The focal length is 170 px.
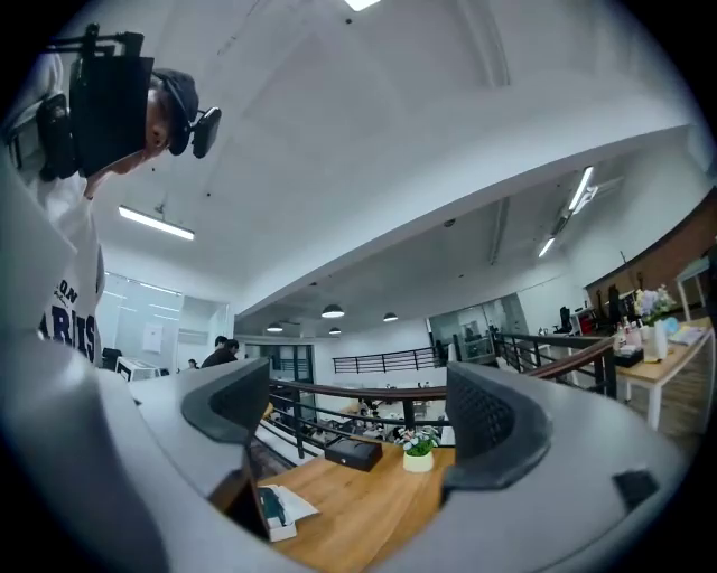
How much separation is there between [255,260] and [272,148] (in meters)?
2.119

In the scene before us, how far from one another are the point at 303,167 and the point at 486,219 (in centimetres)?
387.2

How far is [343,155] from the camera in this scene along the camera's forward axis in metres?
2.050

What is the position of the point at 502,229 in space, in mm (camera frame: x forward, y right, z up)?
(3179, 3497, 1250)

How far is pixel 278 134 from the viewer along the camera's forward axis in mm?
1706

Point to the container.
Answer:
(277, 512)

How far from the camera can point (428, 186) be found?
119.5 centimetres

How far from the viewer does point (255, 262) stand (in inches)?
122.70

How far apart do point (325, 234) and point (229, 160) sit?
1.979 meters

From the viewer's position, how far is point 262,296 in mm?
2460

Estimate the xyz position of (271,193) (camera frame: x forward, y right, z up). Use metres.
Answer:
(2.492, -1.400, 1.509)

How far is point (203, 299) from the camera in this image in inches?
106.26

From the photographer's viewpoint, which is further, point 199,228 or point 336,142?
point 199,228

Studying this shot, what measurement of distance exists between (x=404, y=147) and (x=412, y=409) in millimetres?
2336

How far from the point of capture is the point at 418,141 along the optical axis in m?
1.392

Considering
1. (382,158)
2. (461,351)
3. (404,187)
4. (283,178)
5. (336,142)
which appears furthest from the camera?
(461,351)

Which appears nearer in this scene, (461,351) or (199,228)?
(199,228)

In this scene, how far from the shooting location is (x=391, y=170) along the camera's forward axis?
1.506 metres

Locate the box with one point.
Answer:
(353, 451)
